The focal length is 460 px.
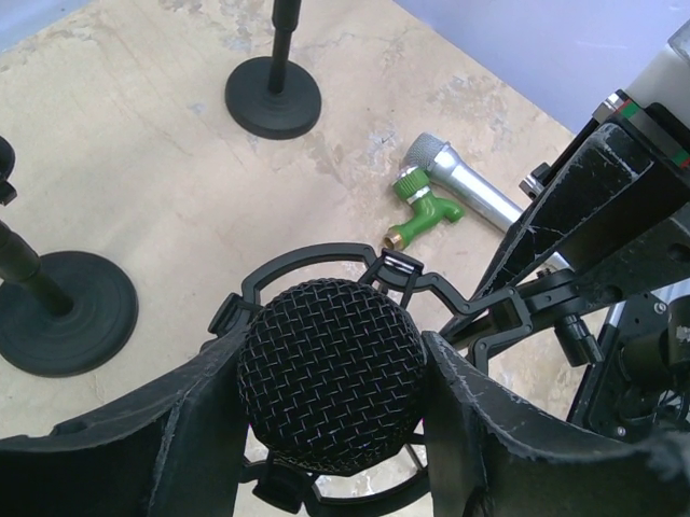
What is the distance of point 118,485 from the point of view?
0.063m

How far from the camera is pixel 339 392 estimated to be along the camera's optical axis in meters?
0.117

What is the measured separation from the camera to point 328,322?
12.4cm

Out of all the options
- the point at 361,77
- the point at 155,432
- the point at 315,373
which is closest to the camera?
the point at 155,432

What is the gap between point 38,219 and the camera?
43.4 cm

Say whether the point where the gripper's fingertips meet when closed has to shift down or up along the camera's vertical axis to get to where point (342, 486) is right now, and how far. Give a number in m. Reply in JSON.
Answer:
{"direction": "down", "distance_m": 0.175}

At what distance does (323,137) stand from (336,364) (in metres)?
0.456

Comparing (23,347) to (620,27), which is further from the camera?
(620,27)

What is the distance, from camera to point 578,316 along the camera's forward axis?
16.2 cm

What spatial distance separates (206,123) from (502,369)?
417 mm

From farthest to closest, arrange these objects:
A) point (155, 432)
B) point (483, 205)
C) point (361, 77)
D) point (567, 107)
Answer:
point (567, 107)
point (361, 77)
point (483, 205)
point (155, 432)

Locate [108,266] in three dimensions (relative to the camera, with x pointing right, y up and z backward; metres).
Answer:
(-0.211, -0.007, -0.420)

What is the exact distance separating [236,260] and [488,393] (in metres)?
0.396

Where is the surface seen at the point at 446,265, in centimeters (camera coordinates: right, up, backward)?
(11.5, -0.8, -51.6)

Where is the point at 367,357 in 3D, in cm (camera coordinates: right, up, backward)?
(0.6, -2.6, -12.0)

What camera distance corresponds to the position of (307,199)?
19.96 inches

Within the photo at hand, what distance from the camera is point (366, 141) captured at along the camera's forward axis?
1.822ft

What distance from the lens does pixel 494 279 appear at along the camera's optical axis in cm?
20.7

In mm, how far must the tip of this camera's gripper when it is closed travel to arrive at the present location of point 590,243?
108

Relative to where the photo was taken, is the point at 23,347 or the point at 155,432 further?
the point at 23,347

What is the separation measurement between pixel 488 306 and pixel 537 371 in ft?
1.231

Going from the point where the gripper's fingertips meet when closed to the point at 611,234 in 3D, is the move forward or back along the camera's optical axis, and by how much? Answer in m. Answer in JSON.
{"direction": "forward", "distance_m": 0.023}

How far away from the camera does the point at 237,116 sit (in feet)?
1.698

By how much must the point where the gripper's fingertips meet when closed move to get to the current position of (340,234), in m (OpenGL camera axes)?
(-0.003, 0.051, -0.351)

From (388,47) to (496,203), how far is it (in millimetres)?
268

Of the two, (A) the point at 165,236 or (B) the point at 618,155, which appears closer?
(B) the point at 618,155

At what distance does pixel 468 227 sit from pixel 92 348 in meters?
0.402
